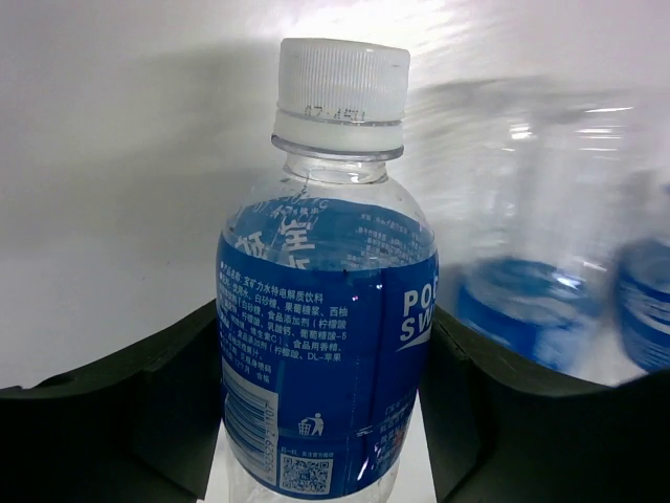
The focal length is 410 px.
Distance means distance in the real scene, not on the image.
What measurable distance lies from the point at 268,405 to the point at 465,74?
0.510 ft

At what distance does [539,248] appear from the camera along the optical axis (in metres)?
0.23

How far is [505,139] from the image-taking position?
195 millimetres

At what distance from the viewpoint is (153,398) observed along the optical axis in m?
0.08

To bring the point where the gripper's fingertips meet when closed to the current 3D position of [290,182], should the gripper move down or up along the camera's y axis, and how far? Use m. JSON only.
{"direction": "up", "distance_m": 0.035}

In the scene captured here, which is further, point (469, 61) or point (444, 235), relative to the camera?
point (444, 235)

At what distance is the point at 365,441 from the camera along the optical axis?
101 millimetres

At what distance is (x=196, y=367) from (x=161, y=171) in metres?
0.09

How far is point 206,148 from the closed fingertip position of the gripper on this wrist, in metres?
0.08

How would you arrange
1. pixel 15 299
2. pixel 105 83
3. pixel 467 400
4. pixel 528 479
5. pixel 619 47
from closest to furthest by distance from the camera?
1. pixel 528 479
2. pixel 467 400
3. pixel 105 83
4. pixel 15 299
5. pixel 619 47

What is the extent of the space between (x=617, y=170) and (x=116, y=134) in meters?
0.25

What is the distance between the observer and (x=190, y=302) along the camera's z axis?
7.40 inches

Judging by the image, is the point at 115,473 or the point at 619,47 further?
the point at 619,47

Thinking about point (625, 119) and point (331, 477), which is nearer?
point (331, 477)

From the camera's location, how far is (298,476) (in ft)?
0.33

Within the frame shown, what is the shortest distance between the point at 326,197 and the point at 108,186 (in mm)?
106

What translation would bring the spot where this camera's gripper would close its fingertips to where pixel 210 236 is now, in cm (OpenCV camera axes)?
(-4.9, -2.5, 2.8)

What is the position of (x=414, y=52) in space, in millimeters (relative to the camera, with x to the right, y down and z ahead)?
(31, -81, 167)

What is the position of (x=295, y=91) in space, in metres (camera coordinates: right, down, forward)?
(-0.010, -0.036, 0.093)

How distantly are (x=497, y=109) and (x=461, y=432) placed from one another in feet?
0.50

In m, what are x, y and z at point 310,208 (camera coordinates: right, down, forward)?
(-0.007, -0.010, 0.095)

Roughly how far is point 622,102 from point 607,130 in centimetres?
1.4

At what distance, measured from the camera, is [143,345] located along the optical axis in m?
0.10

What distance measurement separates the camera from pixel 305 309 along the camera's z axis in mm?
87

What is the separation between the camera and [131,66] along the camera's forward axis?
14.3cm

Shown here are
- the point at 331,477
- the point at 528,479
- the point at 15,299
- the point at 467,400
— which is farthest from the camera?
the point at 15,299

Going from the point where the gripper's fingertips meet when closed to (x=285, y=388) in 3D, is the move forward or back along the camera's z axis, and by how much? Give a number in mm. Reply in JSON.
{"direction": "back", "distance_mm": 56}
